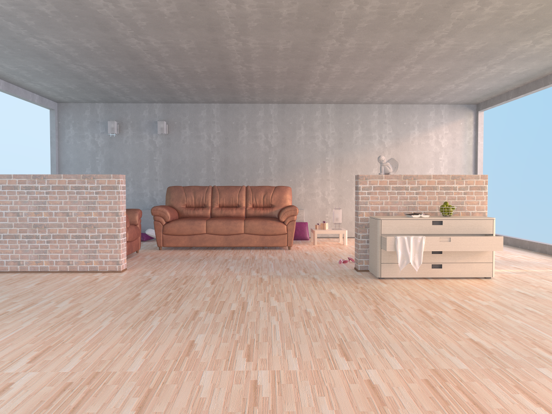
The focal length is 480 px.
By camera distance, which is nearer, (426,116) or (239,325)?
(239,325)

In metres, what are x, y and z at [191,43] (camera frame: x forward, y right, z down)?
(5.15, -0.92, -1.76)

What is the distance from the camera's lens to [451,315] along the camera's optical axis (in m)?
3.40

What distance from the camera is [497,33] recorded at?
15.9 feet

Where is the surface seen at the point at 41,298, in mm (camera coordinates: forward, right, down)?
(3926, -1928, 750)

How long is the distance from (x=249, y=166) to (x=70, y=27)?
4.52 meters

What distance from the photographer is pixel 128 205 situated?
8.76 m

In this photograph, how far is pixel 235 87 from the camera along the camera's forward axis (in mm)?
7330

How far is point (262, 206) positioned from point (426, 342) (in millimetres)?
5185

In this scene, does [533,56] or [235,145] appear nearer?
[533,56]

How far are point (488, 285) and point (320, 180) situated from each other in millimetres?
4668

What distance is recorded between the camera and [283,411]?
75.7 inches

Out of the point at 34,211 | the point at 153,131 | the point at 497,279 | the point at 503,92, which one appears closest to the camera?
the point at 497,279

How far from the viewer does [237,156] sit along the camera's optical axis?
28.8 ft

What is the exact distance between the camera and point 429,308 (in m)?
3.59

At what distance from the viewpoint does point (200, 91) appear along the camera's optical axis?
303 inches

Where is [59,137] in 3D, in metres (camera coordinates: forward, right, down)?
(8.69, -3.94, -1.26)

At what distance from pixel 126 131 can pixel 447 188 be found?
590 centimetres

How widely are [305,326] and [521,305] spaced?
1.80 m

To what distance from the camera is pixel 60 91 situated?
7.65m

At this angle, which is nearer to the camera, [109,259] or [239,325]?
[239,325]

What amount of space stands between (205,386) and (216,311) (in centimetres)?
133

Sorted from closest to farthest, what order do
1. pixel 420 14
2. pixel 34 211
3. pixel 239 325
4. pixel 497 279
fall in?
pixel 239 325, pixel 420 14, pixel 497 279, pixel 34 211
